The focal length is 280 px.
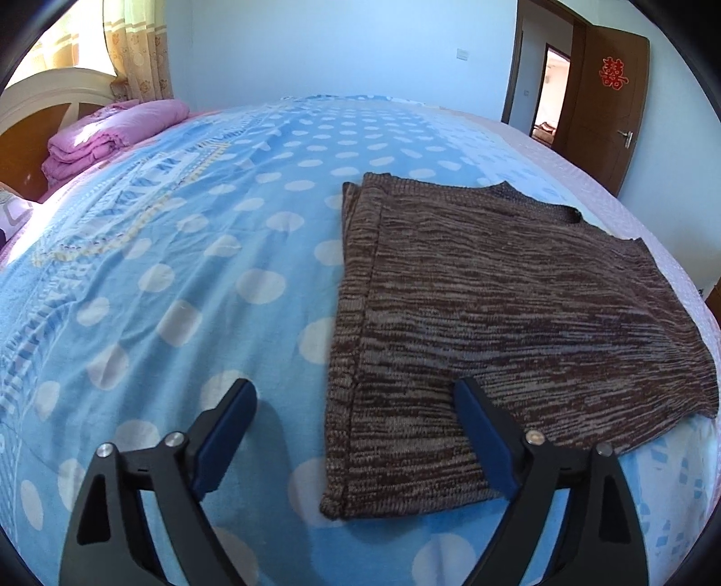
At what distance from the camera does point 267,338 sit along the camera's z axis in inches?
5.05

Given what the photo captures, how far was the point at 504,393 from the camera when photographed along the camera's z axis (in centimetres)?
10.1

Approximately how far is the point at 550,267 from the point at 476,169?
200 millimetres

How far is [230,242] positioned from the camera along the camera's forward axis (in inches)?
7.01

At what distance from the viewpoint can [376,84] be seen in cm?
168.2

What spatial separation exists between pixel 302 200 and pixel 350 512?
0.221 metres

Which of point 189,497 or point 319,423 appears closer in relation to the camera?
point 189,497

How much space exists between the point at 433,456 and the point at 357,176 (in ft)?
0.832

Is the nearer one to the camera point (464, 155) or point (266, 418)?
point (266, 418)

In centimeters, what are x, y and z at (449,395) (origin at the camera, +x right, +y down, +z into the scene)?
(3.9, 3.6, 10.2)

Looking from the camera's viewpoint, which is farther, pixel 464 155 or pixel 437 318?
pixel 464 155

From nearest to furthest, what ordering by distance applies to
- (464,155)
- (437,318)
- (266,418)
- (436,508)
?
(436,508) → (266,418) → (437,318) → (464,155)

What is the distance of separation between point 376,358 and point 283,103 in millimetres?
950

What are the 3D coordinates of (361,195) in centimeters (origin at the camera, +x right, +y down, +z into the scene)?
(0.7, -8.4, 19.8)

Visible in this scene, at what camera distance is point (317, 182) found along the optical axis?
24.6 centimetres

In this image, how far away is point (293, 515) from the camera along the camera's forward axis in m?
0.075

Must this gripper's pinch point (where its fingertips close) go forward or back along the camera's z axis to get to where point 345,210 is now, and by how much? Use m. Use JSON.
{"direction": "forward", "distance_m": 0.064}

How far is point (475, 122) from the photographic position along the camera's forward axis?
24.57 inches

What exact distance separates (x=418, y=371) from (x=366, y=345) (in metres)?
0.025

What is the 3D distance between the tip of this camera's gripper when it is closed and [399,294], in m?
0.047

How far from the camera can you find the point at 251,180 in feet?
0.835

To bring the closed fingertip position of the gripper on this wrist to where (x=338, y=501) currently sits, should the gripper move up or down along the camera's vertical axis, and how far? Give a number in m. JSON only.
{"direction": "down", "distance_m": 0.031}

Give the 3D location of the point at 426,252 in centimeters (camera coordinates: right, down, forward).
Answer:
(4.4, -3.1, 15.6)

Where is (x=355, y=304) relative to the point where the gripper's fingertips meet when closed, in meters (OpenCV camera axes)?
(0.002, -0.035, 0.003)

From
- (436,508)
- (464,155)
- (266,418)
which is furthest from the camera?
(464,155)

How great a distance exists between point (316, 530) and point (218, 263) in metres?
0.158

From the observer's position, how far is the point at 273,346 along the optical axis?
0.126m
